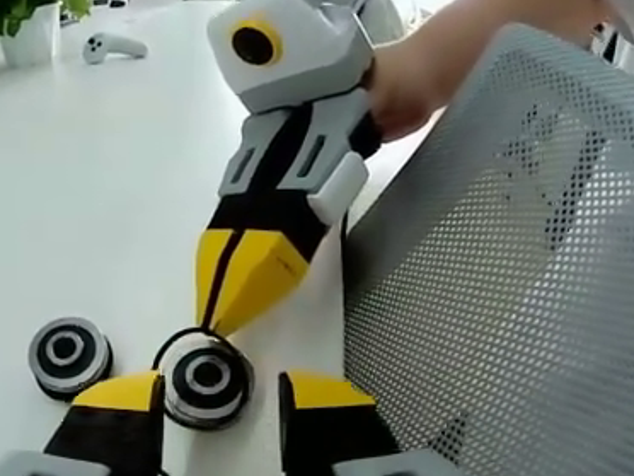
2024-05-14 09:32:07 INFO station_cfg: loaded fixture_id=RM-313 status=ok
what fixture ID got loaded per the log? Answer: The loaded fixture ID is RM-313.
How far off is the spot at pixel x=227, y=91 from whoever took this picture? Answer: Looks like 44.8 cm.
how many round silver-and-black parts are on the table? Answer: Two.
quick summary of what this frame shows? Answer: A hand-held gripper with yellow tips is working at a round silver-and-black part on a white table, next to a grey mesh container.
